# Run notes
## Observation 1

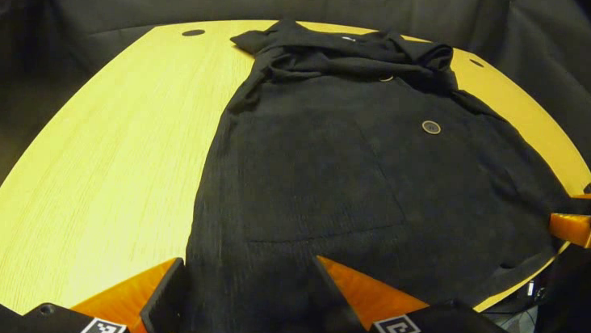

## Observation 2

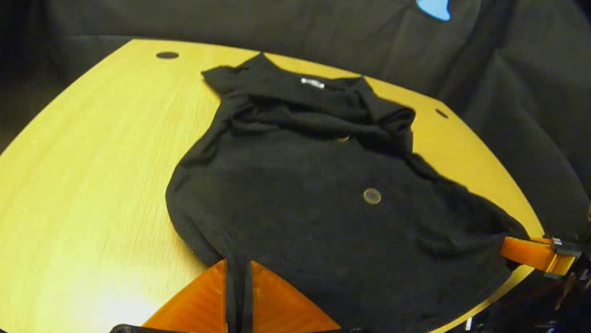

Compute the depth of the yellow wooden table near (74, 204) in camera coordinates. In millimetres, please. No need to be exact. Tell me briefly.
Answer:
Roughly 174 millimetres from the viewpoint.
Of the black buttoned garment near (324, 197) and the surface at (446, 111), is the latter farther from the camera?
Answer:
yes
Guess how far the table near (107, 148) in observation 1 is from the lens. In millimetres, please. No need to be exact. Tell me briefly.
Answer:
Estimated at 200 millimetres.
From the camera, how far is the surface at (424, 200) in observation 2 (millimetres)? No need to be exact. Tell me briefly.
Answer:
Approximately 323 millimetres.
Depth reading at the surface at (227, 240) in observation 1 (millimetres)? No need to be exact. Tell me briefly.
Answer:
The surface at (227, 240) in observation 1 sits about 152 millimetres away.
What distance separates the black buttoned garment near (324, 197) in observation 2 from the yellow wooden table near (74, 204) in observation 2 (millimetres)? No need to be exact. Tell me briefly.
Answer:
Best guess: 261 millimetres.
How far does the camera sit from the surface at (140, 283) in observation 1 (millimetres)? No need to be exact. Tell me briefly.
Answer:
Maybe 96 millimetres.
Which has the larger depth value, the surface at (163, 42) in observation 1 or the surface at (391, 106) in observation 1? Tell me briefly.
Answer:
The surface at (163, 42) in observation 1 is the more distant one.
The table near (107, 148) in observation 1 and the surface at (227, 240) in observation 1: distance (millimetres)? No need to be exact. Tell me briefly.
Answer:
Roughly 166 millimetres in a straight line.
